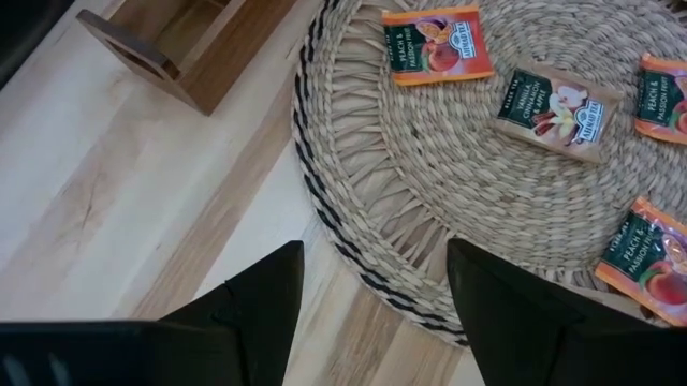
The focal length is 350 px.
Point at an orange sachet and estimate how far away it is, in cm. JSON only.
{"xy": [435, 42], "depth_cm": 26.3}
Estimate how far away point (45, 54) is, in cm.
27.7
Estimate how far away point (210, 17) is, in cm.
27.6
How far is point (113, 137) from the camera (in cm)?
26.1
